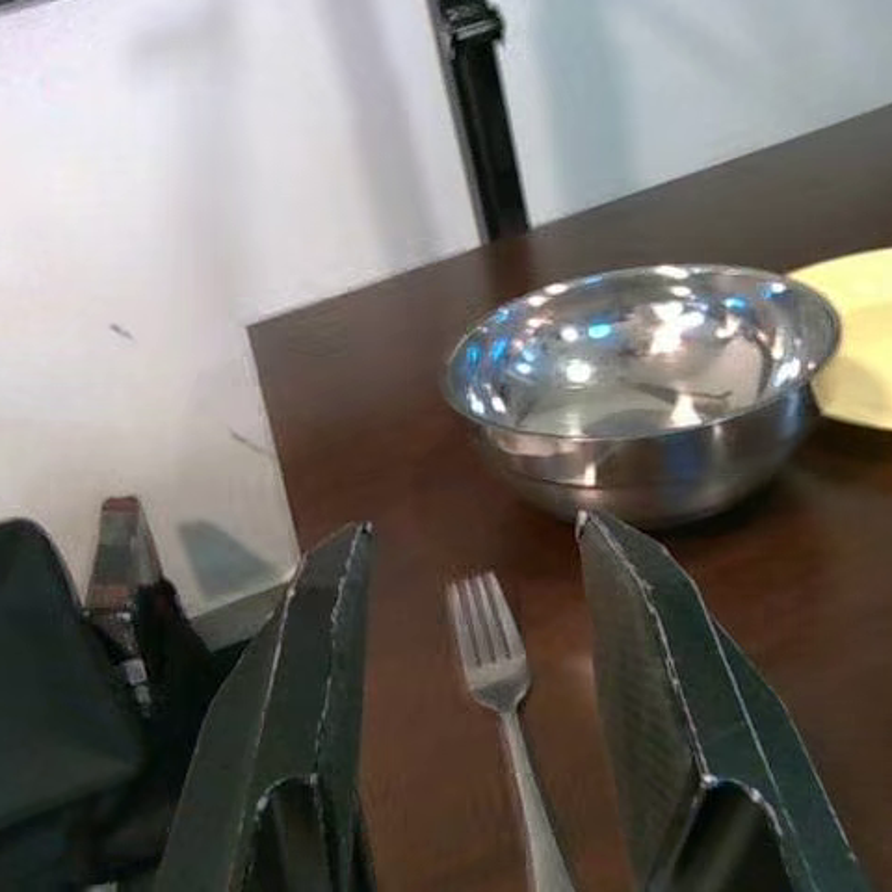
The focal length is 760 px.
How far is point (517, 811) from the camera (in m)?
0.23
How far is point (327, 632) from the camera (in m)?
0.08
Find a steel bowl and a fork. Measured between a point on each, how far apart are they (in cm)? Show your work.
Steel bowl: pixel (649, 381), depth: about 35.9 cm
Fork: pixel (502, 686), depth: about 27.1 cm
Gap in the image plane: about 14.1 cm
Depth gap = 35.9 - 27.1 = 8.8 cm
Straight-line distance = sqrt(gap in the image plane^2 + depth gap^2) = sqrt(14.1^2 + 8.8^2) = 16.6 cm
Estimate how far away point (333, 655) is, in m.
0.08
